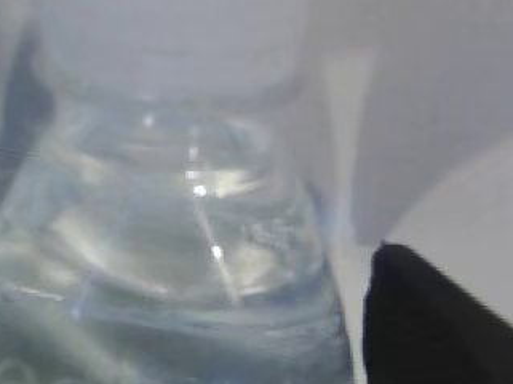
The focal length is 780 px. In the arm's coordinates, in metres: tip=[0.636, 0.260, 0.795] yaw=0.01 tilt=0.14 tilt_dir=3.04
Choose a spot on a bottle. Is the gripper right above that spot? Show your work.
Bottle: pixel (151, 344)
Going straight down, the gripper lands at: (162, 282)
Offset right in the picture ≈ -0.002 m
Offset up in the picture ≈ -0.009 m
Picture right, in the arm's axes = (cos(yaw), sin(yaw)) = (cos(0.01), sin(0.01)) = (1.000, 0.010)
Picture up, in the arm's axes = (-sin(yaw), cos(yaw)) = (-0.010, 1.000)
Move = offset right × picture right + offset up × picture up = -0.002 × (1.000, 0.010) + (-0.009) × (-0.010, 1.000) = (-0.002, -0.009) m
New position = tip + move = (0.636, 0.260) + (-0.002, -0.009) = (0.634, 0.251) m
Distance to move = √((-0.002)² + (-0.009)²) = 0.009 m
Lined up (within 0.02 m)? 0.009 < 0.02, so yes
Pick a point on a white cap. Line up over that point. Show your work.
White cap: pixel (168, 2)
Going straight down, the gripper lands at: (162, 282)
Offset right in the picture ≈ -0.002 m
Offset up in the picture ≈ 0.044 m
Picture right, in the arm's axes = (cos(yaw), sin(yaw)) = (cos(0.01), sin(0.01)) = (1.000, 0.010)
Picture up, in the arm's axes = (-sin(yaw), cos(yaw)) = (-0.010, 1.000)
Move = offset right × picture right + offset up × picture up = -0.002 × (1.000, 0.010) + 0.044 × (-0.010, 1.000) = (-0.002, 0.044) m
New position = tip + move = (0.636, 0.260) + (-0.002, 0.044) = (0.634, 0.304) m
Distance to move = √((-0.002)² + 0.044²) = 0.044 m
Lined up already (within 0.02 m)? 0.044 ≥ 0.02, so no
